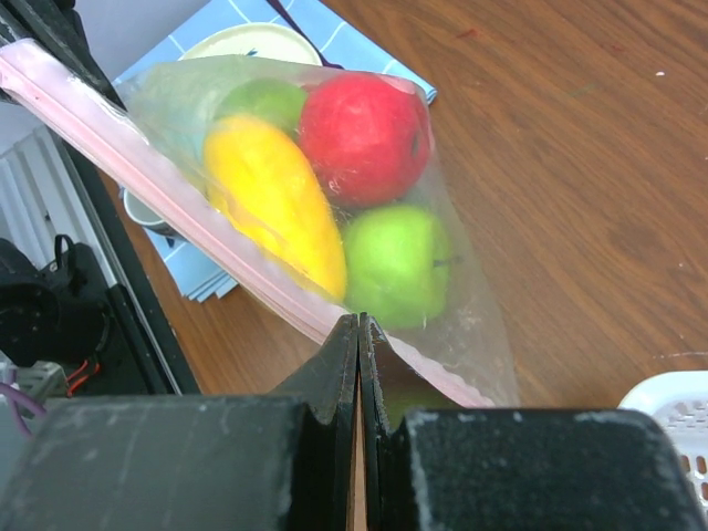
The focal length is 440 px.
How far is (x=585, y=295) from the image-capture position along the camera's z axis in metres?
0.34

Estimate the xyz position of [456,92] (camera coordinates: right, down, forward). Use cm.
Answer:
(9.0, -17.4, 41.9)

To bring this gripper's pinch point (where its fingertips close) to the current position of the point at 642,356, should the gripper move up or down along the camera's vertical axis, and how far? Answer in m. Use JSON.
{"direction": "down", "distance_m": 0.044}

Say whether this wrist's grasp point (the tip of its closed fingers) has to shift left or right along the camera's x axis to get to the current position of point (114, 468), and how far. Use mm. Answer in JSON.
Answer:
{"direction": "left", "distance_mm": 16}

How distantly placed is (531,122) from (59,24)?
366 mm

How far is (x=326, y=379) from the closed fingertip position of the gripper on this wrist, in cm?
6.1

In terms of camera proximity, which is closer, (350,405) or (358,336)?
(350,405)

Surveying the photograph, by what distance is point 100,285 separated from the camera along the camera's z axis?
44.2 cm

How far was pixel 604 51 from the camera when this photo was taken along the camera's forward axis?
395 mm

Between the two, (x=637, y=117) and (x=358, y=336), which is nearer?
(x=358, y=336)

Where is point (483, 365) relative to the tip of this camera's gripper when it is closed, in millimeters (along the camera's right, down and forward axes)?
(92, 51, 174)

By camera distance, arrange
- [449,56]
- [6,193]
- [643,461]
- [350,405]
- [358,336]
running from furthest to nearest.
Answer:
[6,193] > [449,56] > [358,336] > [350,405] > [643,461]

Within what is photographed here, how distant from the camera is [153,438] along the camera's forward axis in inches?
1.26

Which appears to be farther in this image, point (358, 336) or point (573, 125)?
point (573, 125)

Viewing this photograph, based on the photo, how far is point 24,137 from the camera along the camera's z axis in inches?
21.27

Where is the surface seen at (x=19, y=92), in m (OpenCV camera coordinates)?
(-0.095, -0.050, 0.119)

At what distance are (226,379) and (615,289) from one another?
333mm

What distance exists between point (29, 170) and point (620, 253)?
0.65m

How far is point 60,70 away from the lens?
12.1 cm

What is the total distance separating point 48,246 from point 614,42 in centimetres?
61.9

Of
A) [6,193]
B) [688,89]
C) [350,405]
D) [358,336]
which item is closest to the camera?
[350,405]

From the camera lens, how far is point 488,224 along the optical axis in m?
0.37

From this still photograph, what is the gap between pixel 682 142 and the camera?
1.164 feet

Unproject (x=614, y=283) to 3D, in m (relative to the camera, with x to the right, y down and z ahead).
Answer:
(0.195, 0.009, 0.335)

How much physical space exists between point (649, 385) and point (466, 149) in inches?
9.93

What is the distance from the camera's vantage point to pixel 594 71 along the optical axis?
1.285 ft

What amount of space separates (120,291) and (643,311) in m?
0.47
